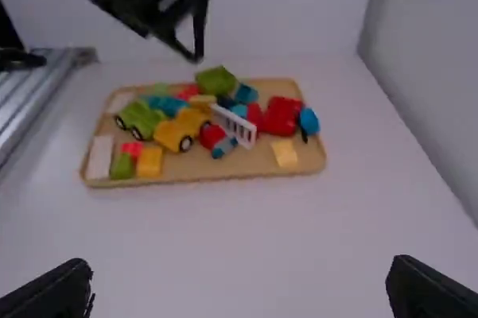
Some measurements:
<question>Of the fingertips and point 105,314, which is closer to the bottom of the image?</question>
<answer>point 105,314</answer>
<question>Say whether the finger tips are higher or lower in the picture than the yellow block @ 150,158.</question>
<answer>lower</answer>
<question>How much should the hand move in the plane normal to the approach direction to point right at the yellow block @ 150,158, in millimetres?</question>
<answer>left by 136 millimetres, then down by 132 millimetres</answer>
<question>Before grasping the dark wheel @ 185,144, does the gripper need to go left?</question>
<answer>yes</answer>
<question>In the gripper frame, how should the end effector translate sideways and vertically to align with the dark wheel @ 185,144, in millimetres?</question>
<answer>left by 88 millimetres, then down by 124 millimetres</answer>
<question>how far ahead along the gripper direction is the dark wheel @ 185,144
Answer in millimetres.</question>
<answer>394 millimetres</answer>
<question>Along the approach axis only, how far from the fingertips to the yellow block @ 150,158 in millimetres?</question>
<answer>357 millimetres</answer>
